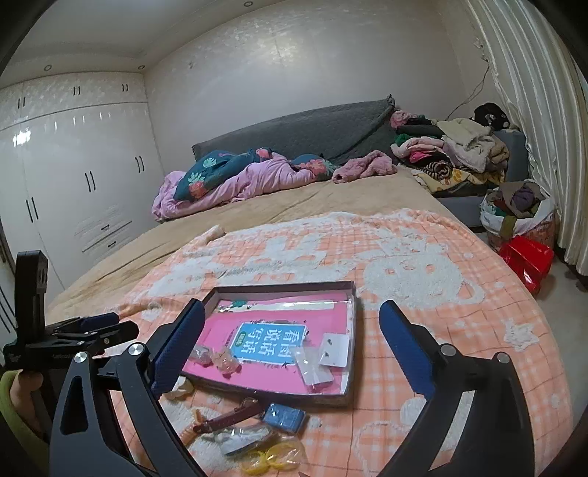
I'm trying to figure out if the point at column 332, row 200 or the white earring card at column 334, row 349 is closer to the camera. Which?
white earring card at column 334, row 349
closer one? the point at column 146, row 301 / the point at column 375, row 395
point at column 375, row 395
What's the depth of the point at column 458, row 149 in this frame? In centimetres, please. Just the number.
115.3
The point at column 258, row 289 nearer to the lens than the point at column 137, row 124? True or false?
true
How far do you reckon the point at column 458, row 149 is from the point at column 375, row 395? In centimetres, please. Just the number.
163.7
